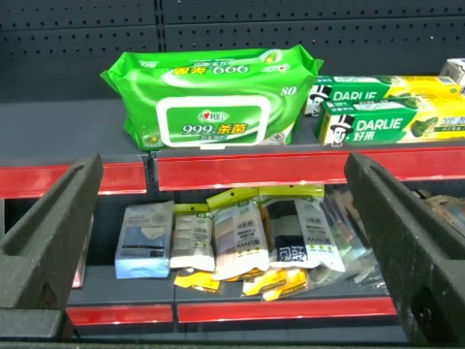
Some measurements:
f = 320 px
In the real world, how long is the green wet-wipe pack in centimetres?
About 18.5 centimeters, I think.
How much jaw opening does the green wet-wipe pack require in centimetres?
It's about 10.4 centimeters across.
From where this photo was taken, how far away is the green wet-wipe pack in centimetres?
It's roughly 31.0 centimeters from the lens.
